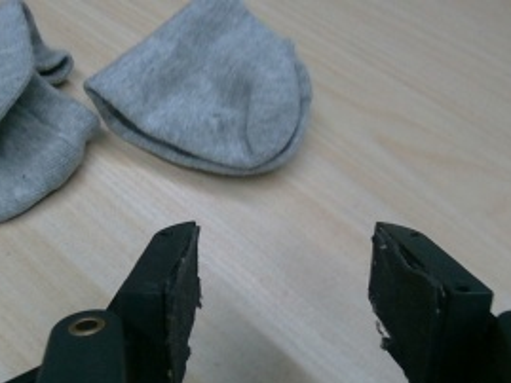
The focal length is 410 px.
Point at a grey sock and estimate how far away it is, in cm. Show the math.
Position in the image: (202, 97)
Opposite edges: (148, 149), (289, 44)
Apparent span = √((289 − 148)² + (149 − 44)²) = 176 px
Actual span ≈ 7.4 cm
Distance from the camera = focal length × actual span / apparent span = 410 × 7.4 / 176 = 17.2 cm
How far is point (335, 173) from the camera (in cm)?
17.8
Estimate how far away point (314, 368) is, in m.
0.131
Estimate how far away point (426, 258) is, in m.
0.079
